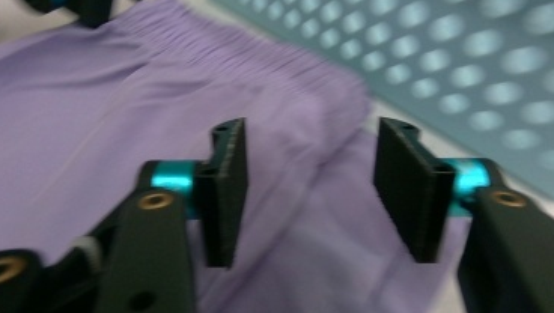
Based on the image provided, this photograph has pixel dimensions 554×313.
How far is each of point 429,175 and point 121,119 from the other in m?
0.149

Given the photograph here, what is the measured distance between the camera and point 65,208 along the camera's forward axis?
0.132m

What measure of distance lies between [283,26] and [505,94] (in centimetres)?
13.1

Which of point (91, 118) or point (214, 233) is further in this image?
point (91, 118)

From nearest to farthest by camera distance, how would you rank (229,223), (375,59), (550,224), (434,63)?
(550,224) → (229,223) → (434,63) → (375,59)

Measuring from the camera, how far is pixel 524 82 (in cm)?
11.7

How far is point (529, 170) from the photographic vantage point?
13.6 centimetres

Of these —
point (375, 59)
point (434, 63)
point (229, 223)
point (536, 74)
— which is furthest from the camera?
point (375, 59)

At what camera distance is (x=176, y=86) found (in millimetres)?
179

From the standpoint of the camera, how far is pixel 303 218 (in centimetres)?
11.9

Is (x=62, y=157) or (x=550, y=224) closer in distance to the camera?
(x=550, y=224)

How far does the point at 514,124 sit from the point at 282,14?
0.138 m

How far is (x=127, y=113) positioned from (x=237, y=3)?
11.7 cm

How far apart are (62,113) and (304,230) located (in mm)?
151

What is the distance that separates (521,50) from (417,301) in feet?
0.314

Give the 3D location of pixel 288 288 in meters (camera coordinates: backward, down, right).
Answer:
(-0.102, 0.042, 0.004)

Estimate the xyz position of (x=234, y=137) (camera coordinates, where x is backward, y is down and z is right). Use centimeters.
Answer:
(-9.4, -0.5, -1.2)

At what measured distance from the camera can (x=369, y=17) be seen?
153 millimetres

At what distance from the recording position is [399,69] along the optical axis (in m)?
0.158

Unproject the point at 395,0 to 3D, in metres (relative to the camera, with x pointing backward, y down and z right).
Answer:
(-0.138, -0.066, 0.050)

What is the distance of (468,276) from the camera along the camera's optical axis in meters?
0.071

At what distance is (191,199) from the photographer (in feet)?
0.267

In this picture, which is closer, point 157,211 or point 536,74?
point 157,211
